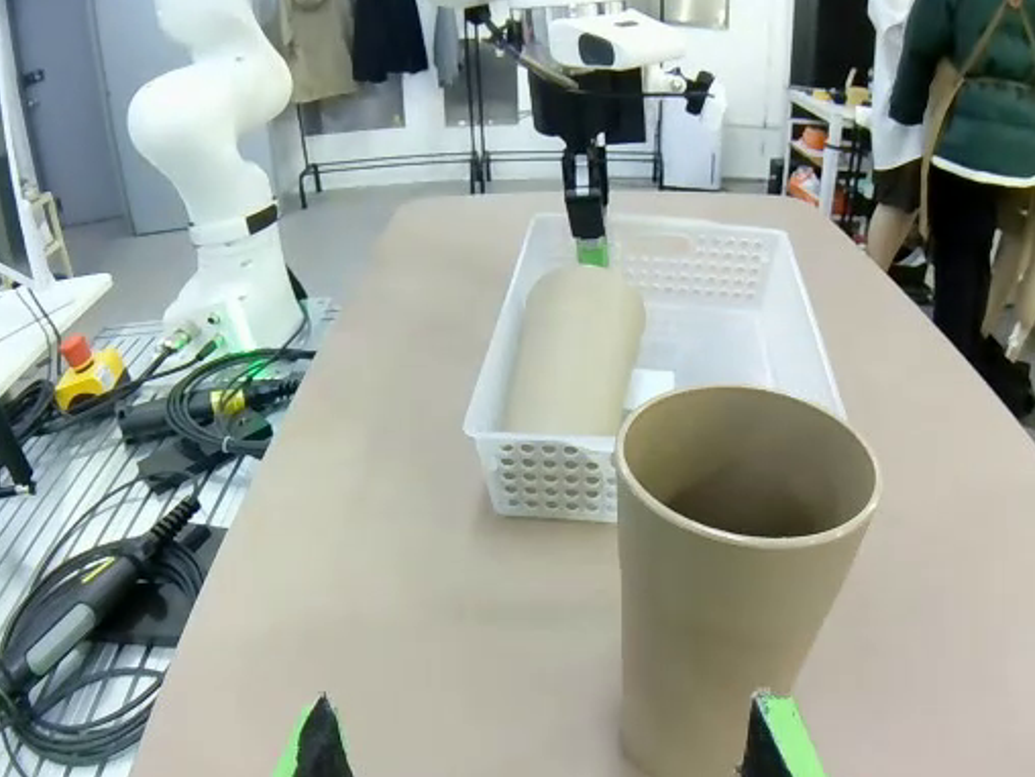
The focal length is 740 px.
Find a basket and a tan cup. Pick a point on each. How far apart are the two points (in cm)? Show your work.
Basket: pixel (730, 319), depth ≈ 61.9 cm
Tan cup: pixel (748, 488), depth ≈ 27.8 cm
Offset in the image plane ≈ 17.2 cm
Depth offset = 61.9 − 27.8 = 34.1 cm
Distance = √(offset in the image plane² + depth offset²) = √(17.2² + 34.1²) = 38.2 cm
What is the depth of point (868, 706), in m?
0.327
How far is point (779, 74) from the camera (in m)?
3.589
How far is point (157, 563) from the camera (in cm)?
59.4
